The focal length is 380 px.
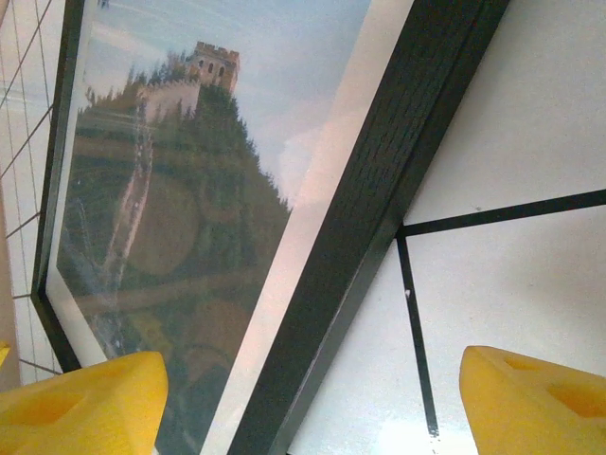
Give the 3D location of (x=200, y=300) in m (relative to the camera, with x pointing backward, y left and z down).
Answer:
(-0.221, 0.060, 0.041)

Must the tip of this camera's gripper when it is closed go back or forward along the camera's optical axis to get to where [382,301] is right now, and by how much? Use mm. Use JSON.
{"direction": "forward", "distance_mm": 48}

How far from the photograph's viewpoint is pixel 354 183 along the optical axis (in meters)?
0.134

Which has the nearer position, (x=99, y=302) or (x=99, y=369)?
(x=99, y=369)

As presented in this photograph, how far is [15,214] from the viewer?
22.04 inches

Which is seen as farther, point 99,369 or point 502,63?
point 502,63

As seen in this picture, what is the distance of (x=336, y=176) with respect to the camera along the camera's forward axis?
0.496 ft

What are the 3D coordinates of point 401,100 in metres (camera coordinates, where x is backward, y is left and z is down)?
(-0.121, -0.032, -0.042)

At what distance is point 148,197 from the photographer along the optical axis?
0.854ft

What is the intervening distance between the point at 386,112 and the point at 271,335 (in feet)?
0.373

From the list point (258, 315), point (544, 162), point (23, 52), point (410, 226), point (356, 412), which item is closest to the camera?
point (544, 162)

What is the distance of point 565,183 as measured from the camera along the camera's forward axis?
100mm

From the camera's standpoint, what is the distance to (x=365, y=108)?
0.140 m

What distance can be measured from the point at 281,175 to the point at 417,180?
0.220ft

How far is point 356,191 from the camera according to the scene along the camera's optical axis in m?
0.134

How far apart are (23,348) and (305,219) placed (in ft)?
2.072

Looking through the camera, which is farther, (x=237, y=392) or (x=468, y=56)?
(x=237, y=392)

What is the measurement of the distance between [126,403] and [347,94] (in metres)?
0.125

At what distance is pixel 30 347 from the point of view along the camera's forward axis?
1.781 feet

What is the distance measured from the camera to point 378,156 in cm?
12.7

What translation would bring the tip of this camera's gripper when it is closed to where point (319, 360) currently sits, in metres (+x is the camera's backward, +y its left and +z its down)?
(-0.058, -0.005, 0.018)

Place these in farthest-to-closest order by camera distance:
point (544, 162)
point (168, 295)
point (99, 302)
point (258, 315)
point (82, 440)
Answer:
point (99, 302)
point (168, 295)
point (258, 315)
point (544, 162)
point (82, 440)

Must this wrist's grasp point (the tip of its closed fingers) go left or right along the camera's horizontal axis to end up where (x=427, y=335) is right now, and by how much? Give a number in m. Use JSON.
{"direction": "right", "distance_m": 0.041}

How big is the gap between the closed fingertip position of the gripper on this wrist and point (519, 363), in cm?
4.7

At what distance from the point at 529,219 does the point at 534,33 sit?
0.170ft

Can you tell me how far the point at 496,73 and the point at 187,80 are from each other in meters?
0.171

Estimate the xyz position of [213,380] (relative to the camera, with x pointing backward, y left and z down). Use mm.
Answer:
(-215, 51, 86)
